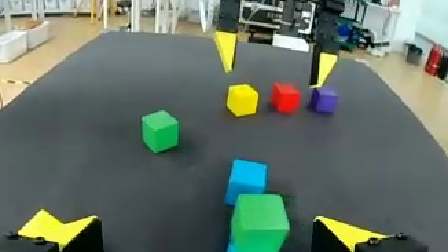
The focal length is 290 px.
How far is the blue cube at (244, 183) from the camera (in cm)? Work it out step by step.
True size ≈ 3.1 cm
Edge pixels: (228, 181), (264, 187)
Size in pixels = √((264 - 228)² + (187 - 181)²) = 36 px
Depth = focal length · true size / size in pixels = 290 · 3.1 / 36 = 25.0 cm
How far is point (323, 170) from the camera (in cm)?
30.8
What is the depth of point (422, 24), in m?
3.925
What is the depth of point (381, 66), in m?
3.344
